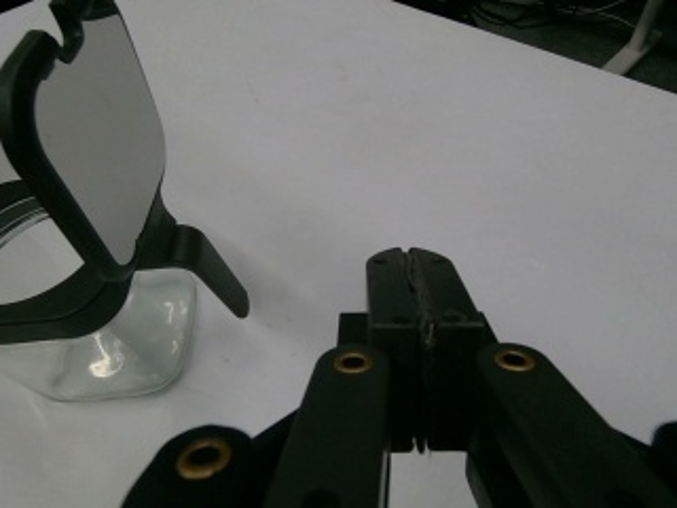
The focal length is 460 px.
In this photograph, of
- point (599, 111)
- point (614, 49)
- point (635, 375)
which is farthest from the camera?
point (614, 49)

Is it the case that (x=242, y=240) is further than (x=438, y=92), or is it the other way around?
(x=438, y=92)

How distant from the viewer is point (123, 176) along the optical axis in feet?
0.49

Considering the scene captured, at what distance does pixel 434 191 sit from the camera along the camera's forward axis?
11.32 inches

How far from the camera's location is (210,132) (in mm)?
342

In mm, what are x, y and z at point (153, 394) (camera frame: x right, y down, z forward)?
(-89, 68, 228)

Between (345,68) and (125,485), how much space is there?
12.58 inches

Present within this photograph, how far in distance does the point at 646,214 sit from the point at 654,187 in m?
0.03

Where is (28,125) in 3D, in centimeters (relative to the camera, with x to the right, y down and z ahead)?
(-6.9, -2.8, 10.6)

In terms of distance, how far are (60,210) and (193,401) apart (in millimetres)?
131

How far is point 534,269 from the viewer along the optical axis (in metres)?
0.25

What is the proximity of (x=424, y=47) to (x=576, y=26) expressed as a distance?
4.990ft

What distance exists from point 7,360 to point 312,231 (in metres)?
0.17

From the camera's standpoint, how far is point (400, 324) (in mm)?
79

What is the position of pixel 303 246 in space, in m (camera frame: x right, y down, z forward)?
(-0.020, -0.004, 0.272)

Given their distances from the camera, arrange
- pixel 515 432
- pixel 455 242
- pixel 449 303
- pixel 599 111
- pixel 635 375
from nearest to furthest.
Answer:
1. pixel 515 432
2. pixel 449 303
3. pixel 635 375
4. pixel 455 242
5. pixel 599 111

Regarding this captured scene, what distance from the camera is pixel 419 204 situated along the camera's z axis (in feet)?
0.93

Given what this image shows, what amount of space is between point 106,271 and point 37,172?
0.04 metres

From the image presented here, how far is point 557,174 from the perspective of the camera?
287mm

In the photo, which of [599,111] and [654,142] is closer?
[654,142]

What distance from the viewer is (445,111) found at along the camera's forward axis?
0.33m

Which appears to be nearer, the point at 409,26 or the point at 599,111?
the point at 599,111

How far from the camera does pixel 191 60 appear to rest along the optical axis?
0.40m
